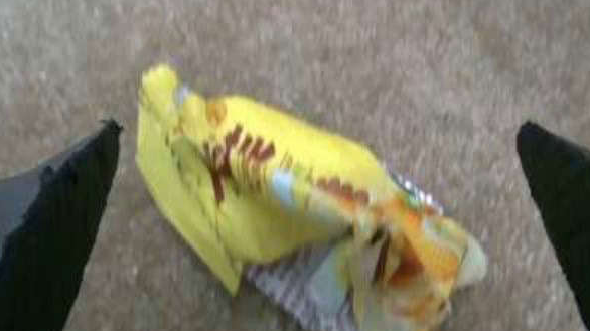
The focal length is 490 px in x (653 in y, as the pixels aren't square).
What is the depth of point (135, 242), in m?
0.153
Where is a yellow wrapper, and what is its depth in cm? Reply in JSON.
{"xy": [258, 185], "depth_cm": 12.9}
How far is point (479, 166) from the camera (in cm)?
19.1
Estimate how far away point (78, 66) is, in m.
0.189
